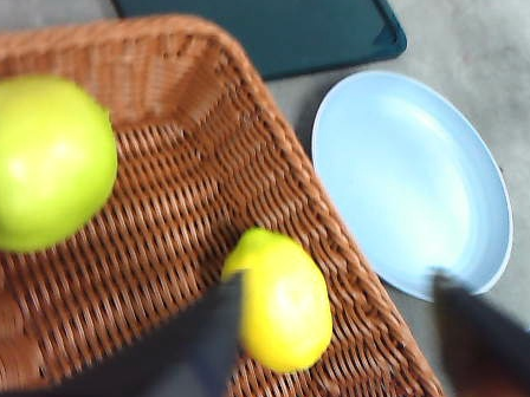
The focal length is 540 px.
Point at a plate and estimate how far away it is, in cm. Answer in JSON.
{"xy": [413, 183], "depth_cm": 46.3}
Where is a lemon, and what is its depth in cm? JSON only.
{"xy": [284, 301], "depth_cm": 27.4}
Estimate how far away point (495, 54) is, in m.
0.631
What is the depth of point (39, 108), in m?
0.235
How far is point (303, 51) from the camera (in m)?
0.456
